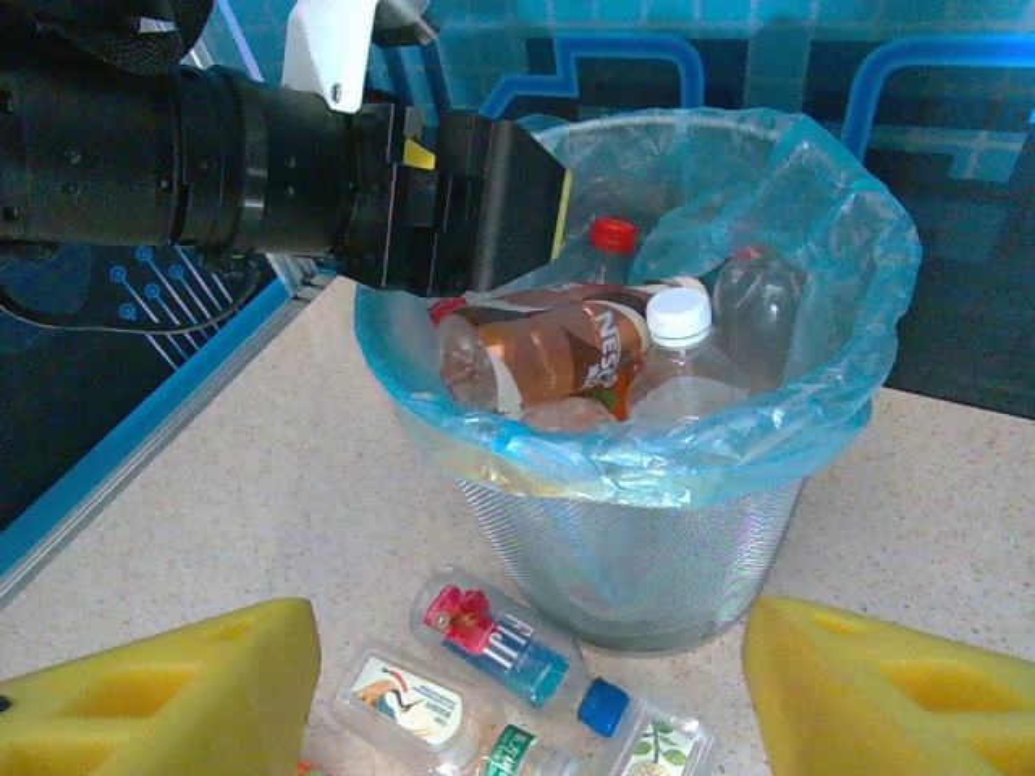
To push the crinkly light-blue bag at pixel (709, 181) off the nearer of the photo's left and right edges, which side of it do I poke, left or right? Left.
Would cropping away the right half of the photo leave the part of the crinkly light-blue bag at pixel (709, 181) in it? No.
